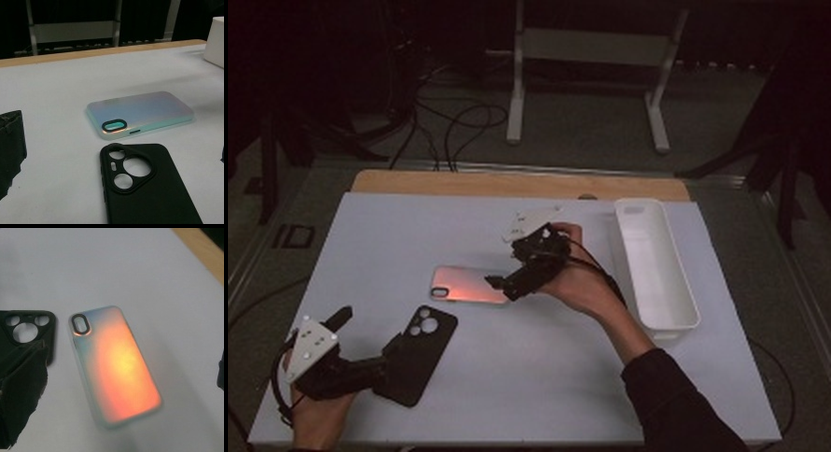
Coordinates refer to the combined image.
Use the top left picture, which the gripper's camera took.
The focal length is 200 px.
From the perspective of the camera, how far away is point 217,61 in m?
0.472

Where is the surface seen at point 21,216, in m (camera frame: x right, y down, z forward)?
(-0.076, 0.087, 0.165)

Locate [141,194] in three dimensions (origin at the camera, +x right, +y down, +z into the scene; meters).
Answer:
(0.026, 0.073, 0.181)

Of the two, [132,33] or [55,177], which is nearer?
[55,177]

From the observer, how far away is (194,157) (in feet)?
0.779

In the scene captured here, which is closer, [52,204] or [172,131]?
[52,204]

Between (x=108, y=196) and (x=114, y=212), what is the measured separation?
0.61 inches

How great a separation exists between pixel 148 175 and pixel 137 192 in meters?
0.023

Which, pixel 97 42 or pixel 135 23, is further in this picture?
pixel 135 23

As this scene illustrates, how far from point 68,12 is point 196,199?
180.8cm

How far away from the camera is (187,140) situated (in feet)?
0.855

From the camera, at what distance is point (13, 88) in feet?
1.082

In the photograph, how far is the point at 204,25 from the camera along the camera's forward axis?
4.049 ft

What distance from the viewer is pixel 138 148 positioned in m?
0.230

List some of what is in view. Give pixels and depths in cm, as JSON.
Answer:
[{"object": "black phone case", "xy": [146, 186], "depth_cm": 18.8}, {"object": "iridescent phone case", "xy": [140, 114], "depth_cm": 28.3}]

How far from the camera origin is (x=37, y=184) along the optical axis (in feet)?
0.625

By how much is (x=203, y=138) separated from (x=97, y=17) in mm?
1779

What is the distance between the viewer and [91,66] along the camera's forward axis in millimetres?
425
